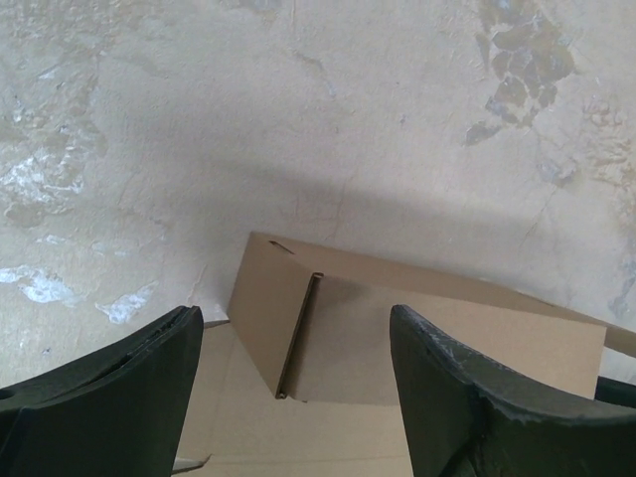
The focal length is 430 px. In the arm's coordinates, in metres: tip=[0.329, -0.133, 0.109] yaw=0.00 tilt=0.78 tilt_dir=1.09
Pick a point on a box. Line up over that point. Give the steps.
Box: at (299, 350)
Where the gripper would land: (281, 304)
Error right in the picture: about 0.004 m
Error up in the picture: about -0.015 m
Picture right, in the arm's axes = (cos(yaw), sin(yaw)) = (cos(0.00), sin(0.00)) = (1.000, 0.000)
Picture up, in the arm's axes = (-sin(yaw), cos(yaw)) = (0.000, 1.000)
Move = error right * picture right + error up * picture up = 0.004 * (1.000, 0.000) + (-0.015) * (0.000, 1.000) = (0.004, -0.015) m
New position = tip + move = (0.329, -0.133) + (0.004, -0.015) = (0.333, -0.148) m
Length of the move = sqrt(0.004^2 + (-0.015)^2) = 0.016 m
Lined up already (within 0.02 m)? 0.016 < 0.02, so yes
